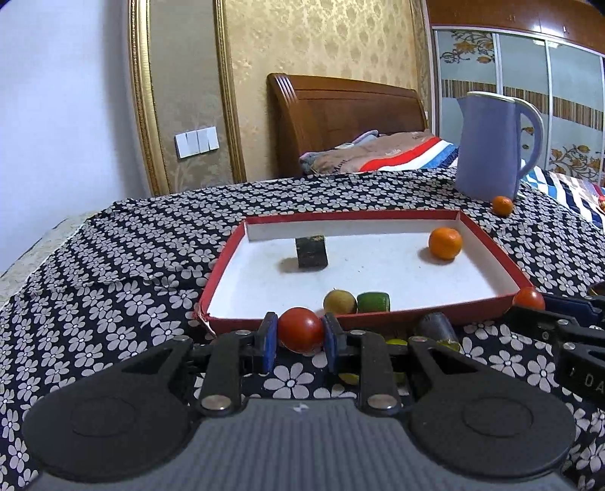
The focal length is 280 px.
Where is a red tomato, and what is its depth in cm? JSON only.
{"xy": [300, 325], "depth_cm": 13.5}
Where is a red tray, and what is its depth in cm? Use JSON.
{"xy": [227, 261], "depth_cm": 31.3}
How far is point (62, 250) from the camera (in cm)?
45.7
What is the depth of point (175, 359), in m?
0.08
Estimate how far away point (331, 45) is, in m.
1.37
